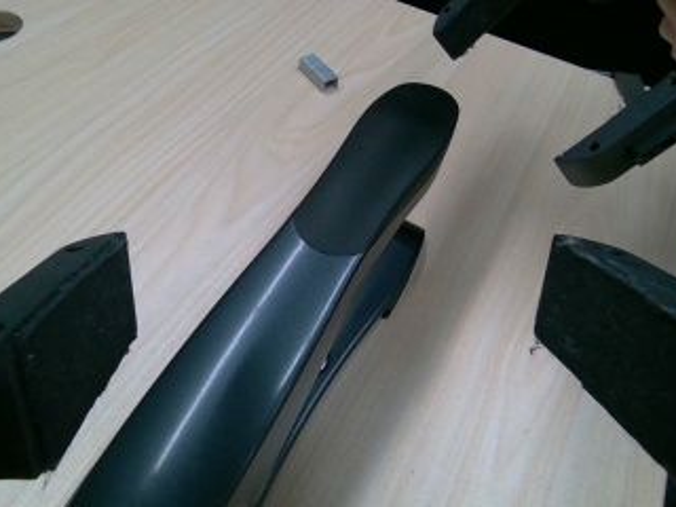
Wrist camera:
Tell me the distance from the viewpoint to the spot at column 144, row 313. A rough figure will do. Use a full sentence. The range from the camera to the spot at column 144, row 313 is 220mm.
how far away is the spot at column 81, row 58 from the camera in this shot
A rough figure will do. Use a full sentence. The distance from the camera to the spot at column 81, row 58 is 328mm.
Let me know the depth of the spot at column 241, row 330. A rough figure will do. Use a full sentence. The range from the camera to the spot at column 241, row 330 is 129mm.
Guess how far the spot at column 13, row 396 is from the lens. A rough figure will do. Use a full sentence. The camera's distance to the spot at column 13, row 396 comes out to 59mm.
Is the distance from the camera to the spot at column 263, row 313 smaller than the distance from the camera to the spot at column 246, row 74? yep
Find the depth of the spot at column 611, row 288. A rough figure will do. Use a full sentence. The spot at column 611, row 288 appears at a camera distance of 82mm.
